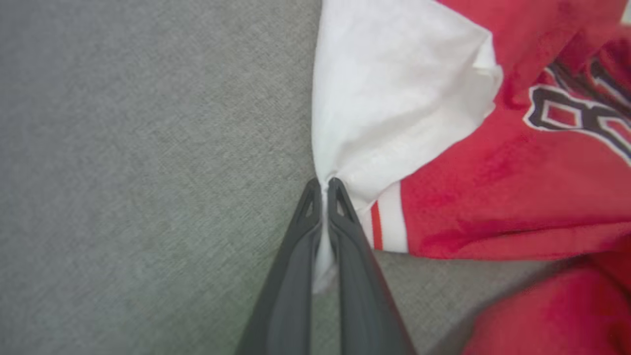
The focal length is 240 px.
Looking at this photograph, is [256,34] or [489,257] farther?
[256,34]

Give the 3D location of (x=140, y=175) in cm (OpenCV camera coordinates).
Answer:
(-8.1, 0.3, 11.1)

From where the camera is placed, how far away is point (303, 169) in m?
0.112

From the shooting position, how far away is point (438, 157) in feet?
0.352

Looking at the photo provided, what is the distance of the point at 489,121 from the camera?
0.112 meters

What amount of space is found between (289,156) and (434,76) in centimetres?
7.8

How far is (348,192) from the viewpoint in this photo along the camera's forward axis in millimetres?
101

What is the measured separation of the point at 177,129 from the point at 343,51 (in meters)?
0.088

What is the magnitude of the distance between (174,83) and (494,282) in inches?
7.16

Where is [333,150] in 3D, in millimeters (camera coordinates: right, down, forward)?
(8, -8, 101)

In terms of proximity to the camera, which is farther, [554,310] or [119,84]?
[119,84]

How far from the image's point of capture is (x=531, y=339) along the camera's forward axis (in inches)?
3.41

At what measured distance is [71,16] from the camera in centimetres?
13.6

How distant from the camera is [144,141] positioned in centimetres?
11.4

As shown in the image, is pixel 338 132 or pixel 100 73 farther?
pixel 100 73

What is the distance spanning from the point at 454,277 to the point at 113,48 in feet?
0.689

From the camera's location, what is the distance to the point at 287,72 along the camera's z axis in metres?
0.123

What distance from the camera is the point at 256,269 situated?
0.103m

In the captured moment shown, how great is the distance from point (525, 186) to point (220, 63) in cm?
15.3

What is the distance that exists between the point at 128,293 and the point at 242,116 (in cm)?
9.3

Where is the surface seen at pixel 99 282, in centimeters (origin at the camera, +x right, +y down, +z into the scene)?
(-9.4, 4.9, 10.1)
